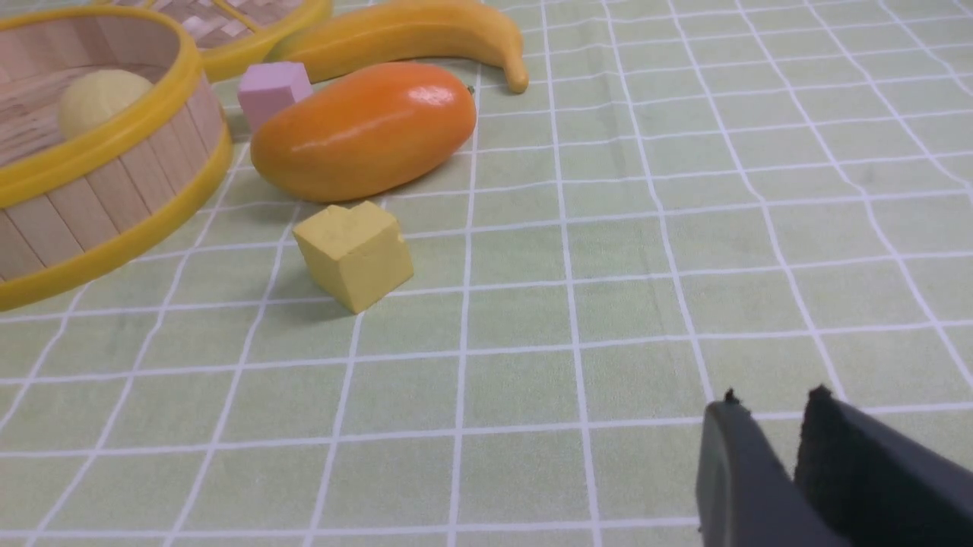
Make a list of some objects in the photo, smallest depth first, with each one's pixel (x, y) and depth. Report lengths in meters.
1. yellow cube: [359, 254], 0.307 m
2. round wooden basket: [74, 212], 0.337 m
3. orange papaya: [378, 128], 0.361 m
4. beige round object: [92, 99], 0.371 m
5. pink cube: [264, 90], 0.418 m
6. yellow banana: [392, 30], 0.485 m

